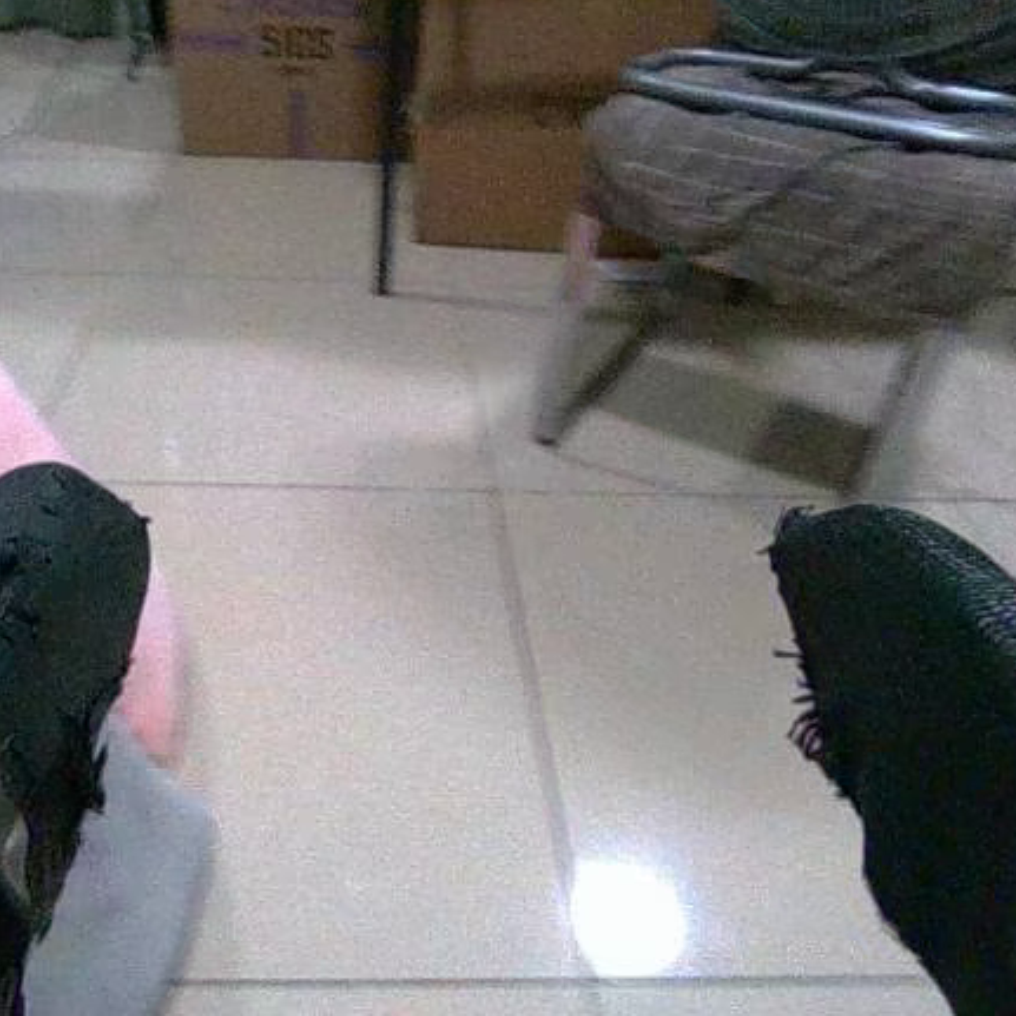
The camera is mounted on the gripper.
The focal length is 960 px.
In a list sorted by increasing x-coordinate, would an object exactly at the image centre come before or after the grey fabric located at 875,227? before
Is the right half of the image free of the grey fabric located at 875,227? no
